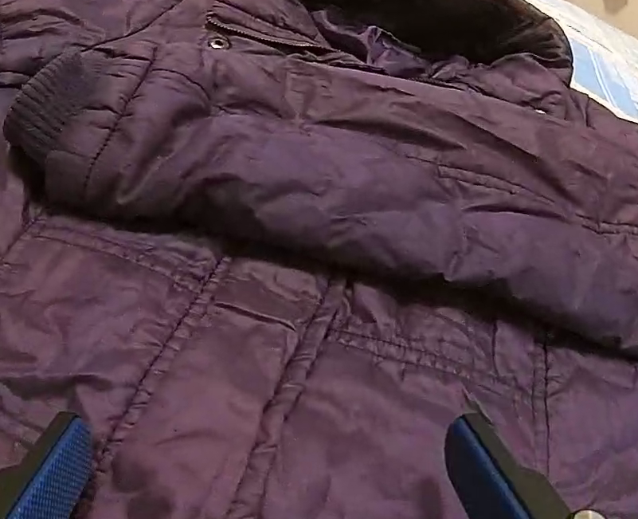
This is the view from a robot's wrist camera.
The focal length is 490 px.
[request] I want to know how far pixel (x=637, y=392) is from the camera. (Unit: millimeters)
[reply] It's 168 mm away.
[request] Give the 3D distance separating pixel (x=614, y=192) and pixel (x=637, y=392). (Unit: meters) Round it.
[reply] My estimate is 0.13 m.
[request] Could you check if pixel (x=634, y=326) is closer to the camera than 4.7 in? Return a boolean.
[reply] False
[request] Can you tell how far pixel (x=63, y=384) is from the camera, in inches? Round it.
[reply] 5 in or so.
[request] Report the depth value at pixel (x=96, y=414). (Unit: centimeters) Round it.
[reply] That's 12 cm.
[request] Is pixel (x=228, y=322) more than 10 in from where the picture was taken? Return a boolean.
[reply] False
